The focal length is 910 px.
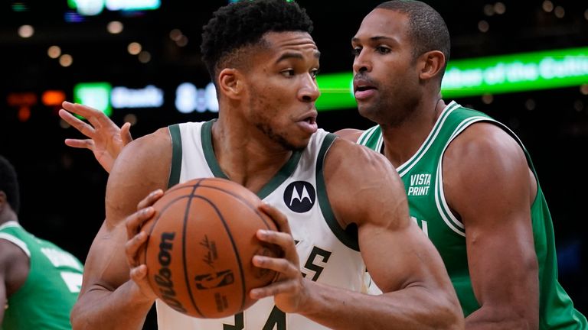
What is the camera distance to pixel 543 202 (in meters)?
4.29

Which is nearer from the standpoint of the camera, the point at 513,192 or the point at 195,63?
the point at 513,192

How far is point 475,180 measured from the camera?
392 centimetres

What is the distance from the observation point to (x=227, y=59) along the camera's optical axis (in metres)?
3.52

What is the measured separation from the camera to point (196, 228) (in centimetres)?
272

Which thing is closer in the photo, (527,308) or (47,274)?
(527,308)

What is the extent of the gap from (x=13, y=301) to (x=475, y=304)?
3.49 meters

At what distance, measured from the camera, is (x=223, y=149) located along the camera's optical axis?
358 cm

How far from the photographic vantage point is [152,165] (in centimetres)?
341

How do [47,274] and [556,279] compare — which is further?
[47,274]

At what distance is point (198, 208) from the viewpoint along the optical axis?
9.09 ft

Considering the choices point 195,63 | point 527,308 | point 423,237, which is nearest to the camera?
point 423,237

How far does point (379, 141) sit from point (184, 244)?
221cm

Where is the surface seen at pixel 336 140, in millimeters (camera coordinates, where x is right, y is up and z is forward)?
(163, 95, 3494)

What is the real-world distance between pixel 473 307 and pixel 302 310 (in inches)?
57.4

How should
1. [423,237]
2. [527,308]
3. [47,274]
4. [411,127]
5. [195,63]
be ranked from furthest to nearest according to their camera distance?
[195,63], [47,274], [411,127], [527,308], [423,237]

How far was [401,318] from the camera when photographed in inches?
116

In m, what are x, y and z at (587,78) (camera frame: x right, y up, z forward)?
(4.14, 1.23, 12.88)

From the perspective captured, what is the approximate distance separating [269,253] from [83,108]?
1884mm

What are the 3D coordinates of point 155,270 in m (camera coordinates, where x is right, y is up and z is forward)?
(-0.42, -0.31, 2.73)

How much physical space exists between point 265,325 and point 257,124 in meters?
0.75

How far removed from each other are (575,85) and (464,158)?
971 cm

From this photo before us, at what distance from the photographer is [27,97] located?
15.6 meters
